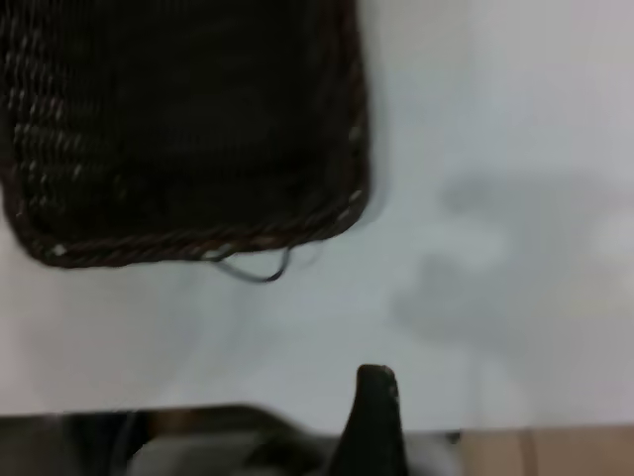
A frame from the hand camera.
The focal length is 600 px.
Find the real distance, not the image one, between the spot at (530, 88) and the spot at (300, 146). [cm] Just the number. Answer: 14.6
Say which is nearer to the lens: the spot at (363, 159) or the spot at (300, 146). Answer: spot at (363, 159)
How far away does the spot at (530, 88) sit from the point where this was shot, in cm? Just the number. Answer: 37.1
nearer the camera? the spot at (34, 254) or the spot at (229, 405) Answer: spot at (34, 254)
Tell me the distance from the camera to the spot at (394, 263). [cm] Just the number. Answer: 39.3
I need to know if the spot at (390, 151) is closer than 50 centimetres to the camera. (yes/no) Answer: yes
